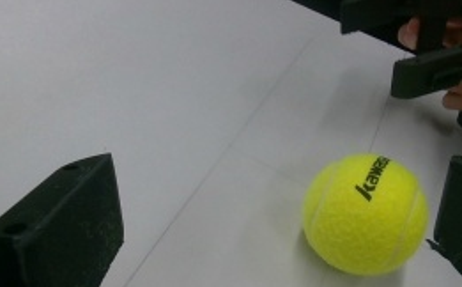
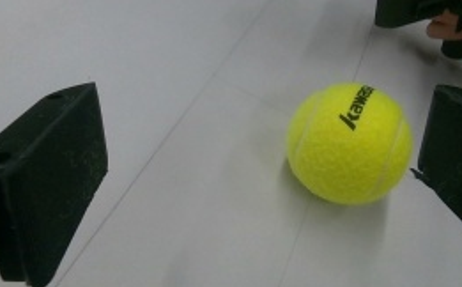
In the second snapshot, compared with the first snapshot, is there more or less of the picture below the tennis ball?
more
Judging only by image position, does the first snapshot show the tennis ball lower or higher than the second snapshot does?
lower
